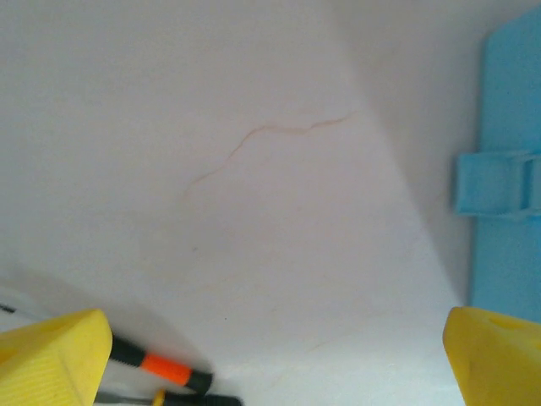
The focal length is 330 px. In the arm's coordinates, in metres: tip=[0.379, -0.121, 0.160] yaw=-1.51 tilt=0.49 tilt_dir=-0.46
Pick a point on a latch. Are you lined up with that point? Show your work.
Latch: at (494, 182)
Going straight down, the gripper lands at: (223, 248)
Error right in the picture ≈ 0.194 m
Error up in the picture ≈ 0.042 m
Picture right, in the arm's axes = (cos(yaw), sin(yaw)) = (cos(-1.51), sin(-1.51)) = (0.061, -0.998)
Picture up, in the arm's axes = (-sin(yaw), cos(yaw)) = (0.998, 0.061)
Move = error right × picture right + error up × picture up = 0.194 × (0.061, -0.998) + 0.042 × (0.998, 0.061) = (0.054, -0.191) m
Goal = tip + move = (0.379, -0.121) + (0.054, -0.191) = (0.433, -0.312) m
Distance to move = √(0.054² + (-0.191)²) = 0.198 m
Lined up (within 0.02 m)? 0.198 ≥ 0.02, so no
